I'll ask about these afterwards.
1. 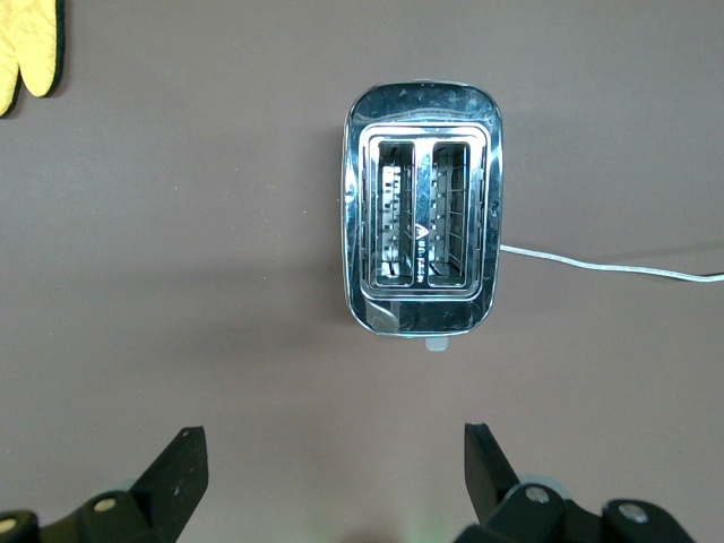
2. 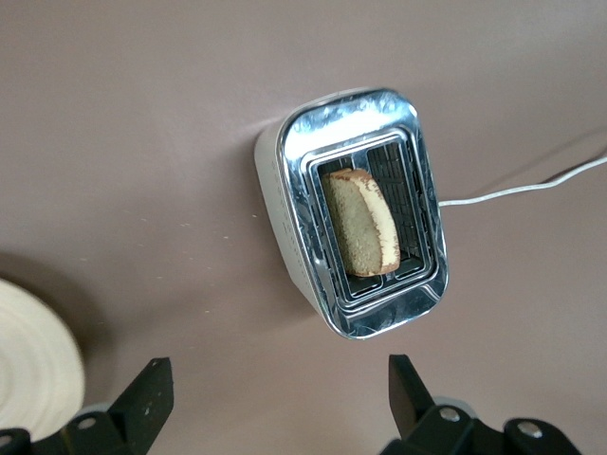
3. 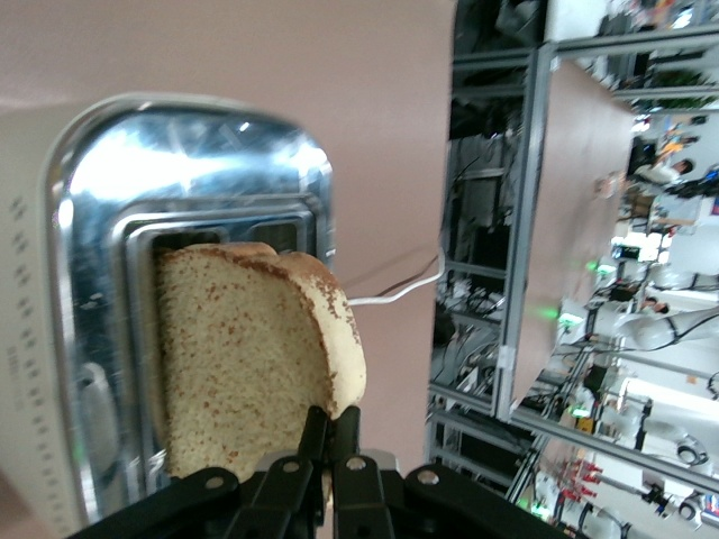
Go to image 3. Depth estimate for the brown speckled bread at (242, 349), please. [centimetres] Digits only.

16.3

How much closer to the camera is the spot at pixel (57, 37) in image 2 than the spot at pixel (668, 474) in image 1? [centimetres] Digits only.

23.1

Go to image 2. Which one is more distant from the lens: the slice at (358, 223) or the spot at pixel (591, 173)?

spot at pixel (591, 173)

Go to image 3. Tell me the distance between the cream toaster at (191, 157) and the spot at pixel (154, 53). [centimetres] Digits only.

21.6

